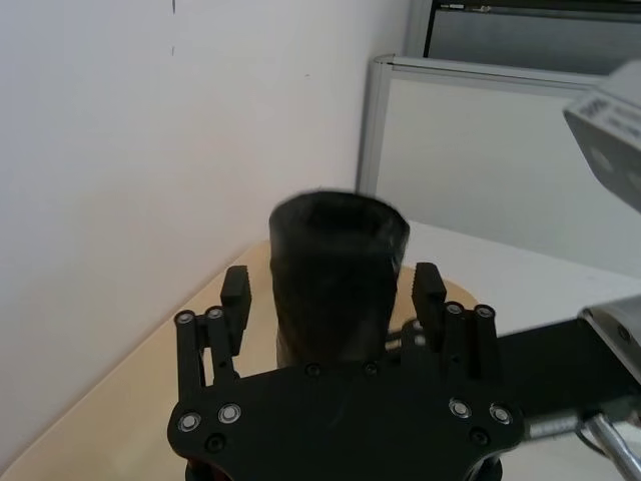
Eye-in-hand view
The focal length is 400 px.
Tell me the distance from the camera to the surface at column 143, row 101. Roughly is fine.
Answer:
Approximately 26 centimeters.
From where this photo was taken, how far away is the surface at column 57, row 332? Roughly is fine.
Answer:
Approximately 25 centimeters.
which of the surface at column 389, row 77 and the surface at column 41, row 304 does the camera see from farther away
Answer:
The surface at column 389, row 77.
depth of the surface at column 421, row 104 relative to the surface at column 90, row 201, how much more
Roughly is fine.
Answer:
Approximately 39 centimeters.
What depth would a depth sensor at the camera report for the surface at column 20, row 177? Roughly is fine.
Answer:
Approximately 20 centimeters.
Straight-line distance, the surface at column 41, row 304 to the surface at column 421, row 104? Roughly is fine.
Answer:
Approximately 58 centimeters.
